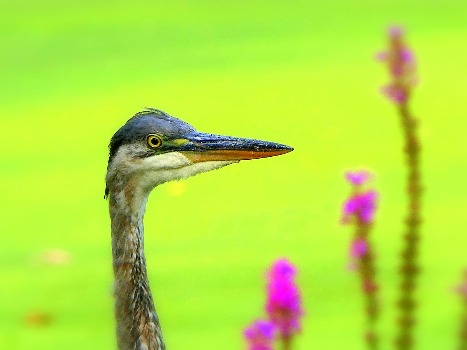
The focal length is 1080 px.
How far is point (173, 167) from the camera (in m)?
1.017
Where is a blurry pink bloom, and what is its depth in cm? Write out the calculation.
Location: (399, 67)
Opposite edges: (396, 26), (401, 103)
Size in the image = sqrt((401 - 396)**2 + (103 - 26)**2) = 77 px
Physical size ~ 8.5 cm
Distance from the camera = focal length * physical size / size in the image = 1080 * 8.5 / 77 = 119.2 cm
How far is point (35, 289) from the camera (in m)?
1.742
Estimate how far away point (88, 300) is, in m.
1.711
